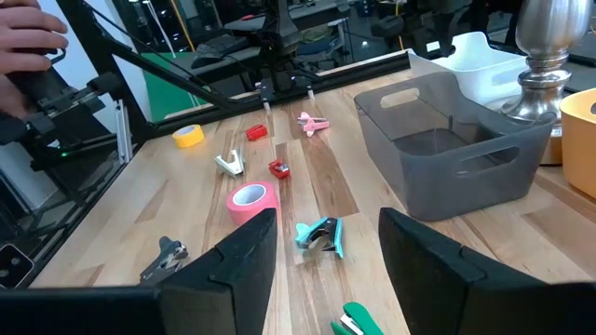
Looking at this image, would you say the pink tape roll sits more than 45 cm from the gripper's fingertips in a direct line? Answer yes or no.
No
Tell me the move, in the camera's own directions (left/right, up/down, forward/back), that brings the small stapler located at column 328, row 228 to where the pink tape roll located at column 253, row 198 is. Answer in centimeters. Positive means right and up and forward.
-8.9, 2.2, 7.8
